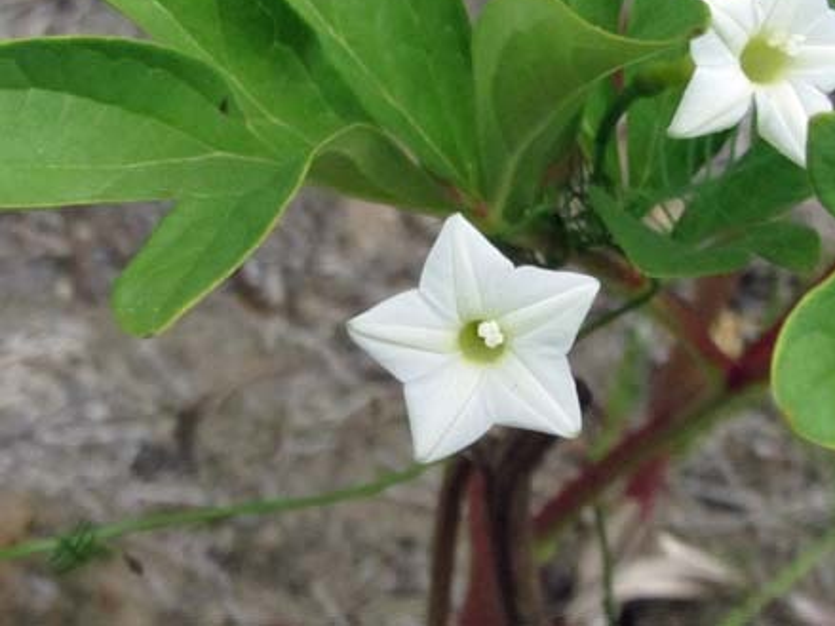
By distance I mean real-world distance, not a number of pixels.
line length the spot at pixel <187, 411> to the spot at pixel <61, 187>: 20 centimeters.
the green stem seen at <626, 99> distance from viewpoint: 28 centimeters.
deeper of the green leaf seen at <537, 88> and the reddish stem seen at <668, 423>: The reddish stem.
